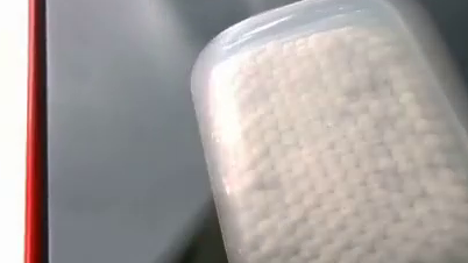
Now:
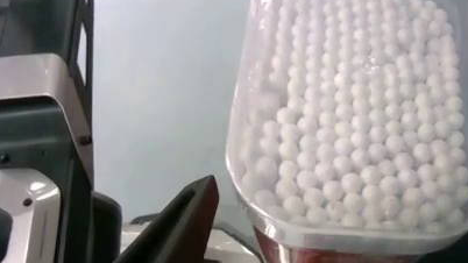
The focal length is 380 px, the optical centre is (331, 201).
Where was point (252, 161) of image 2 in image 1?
moved
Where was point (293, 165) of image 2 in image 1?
moved
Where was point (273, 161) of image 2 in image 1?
moved
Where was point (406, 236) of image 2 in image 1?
moved
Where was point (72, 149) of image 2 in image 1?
out of view
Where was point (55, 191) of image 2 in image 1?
out of view
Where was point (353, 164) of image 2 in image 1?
moved
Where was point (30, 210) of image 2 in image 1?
out of view
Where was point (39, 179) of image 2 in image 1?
out of view
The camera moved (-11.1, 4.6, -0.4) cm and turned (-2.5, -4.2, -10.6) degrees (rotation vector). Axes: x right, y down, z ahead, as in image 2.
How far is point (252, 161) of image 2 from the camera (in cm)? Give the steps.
Same point in image 1: it moved, so can't triangulate
Depth ≈ 8.8 cm
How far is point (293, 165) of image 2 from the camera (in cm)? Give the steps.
Same point in image 1: it moved, so can't triangulate
Depth ≈ 8.8 cm
